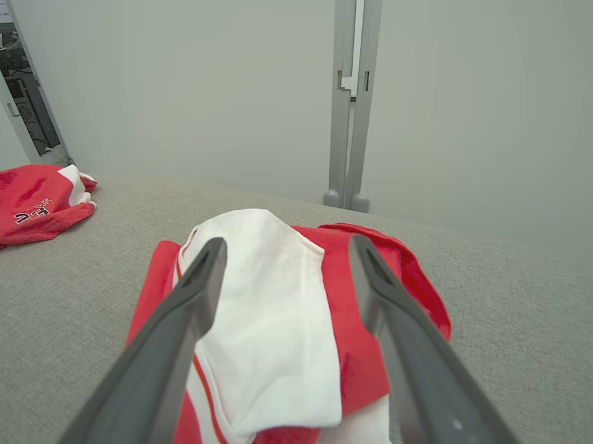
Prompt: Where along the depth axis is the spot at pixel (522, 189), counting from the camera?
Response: 58.2 centimetres.

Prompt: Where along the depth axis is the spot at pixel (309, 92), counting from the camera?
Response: 63.4 centimetres.

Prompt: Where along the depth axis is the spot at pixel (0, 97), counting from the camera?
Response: 68.9 centimetres.

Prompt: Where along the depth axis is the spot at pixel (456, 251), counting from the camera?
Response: 33.4 centimetres.

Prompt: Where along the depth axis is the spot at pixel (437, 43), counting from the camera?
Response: 51.8 centimetres.

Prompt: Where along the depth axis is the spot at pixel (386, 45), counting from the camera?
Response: 54.8 centimetres.

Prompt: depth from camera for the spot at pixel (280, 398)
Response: 13.3 centimetres.

